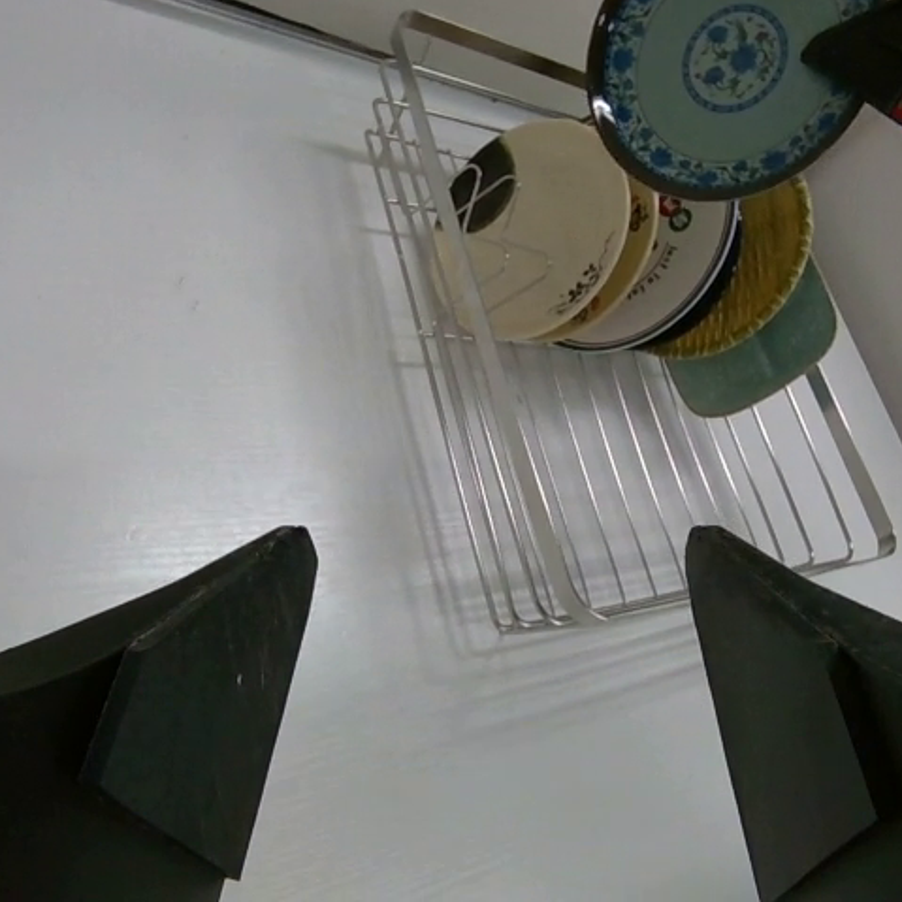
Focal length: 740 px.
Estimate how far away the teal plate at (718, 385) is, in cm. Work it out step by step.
Physical size ~ 12.7 cm
Opposite edges: (686, 402), (831, 300)
Apparent size = sqrt((831 - 686)**2 + (402 - 300)**2) = 177 px
Distance = focal length * physical size / apparent size = 740 * 12.7 / 177 = 53.1 cm
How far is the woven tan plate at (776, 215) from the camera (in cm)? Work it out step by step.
Physical size ~ 13.9 cm
Opposite edges: (697, 357), (805, 185)
Apparent size = sqrt((805 - 697)**2 + (357 - 185)**2) = 203 px
Distance = focal length * physical size / apparent size = 740 * 13.9 / 203 = 50.7 cm
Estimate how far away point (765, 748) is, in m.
0.102
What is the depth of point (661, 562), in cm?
53.6
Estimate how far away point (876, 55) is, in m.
0.332
